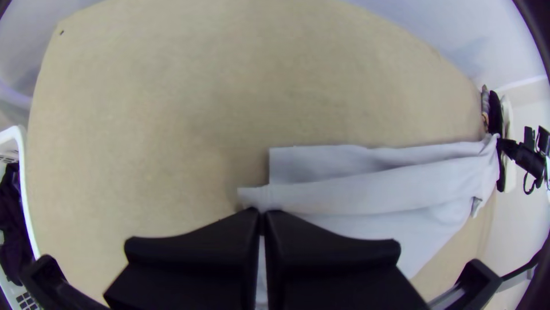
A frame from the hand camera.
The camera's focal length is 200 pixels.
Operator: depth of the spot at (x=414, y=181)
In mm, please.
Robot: 150 millimetres, roughly.
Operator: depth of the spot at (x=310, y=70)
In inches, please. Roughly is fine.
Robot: It's roughly 6 inches from the lens.
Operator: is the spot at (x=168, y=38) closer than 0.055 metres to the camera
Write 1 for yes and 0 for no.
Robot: 0
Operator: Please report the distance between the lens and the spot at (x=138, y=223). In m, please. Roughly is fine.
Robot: Its depth is about 0.12 metres.
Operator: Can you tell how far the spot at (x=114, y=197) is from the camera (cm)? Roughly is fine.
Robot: About 12 centimetres.
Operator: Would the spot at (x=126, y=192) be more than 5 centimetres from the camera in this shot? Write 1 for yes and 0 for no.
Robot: 1
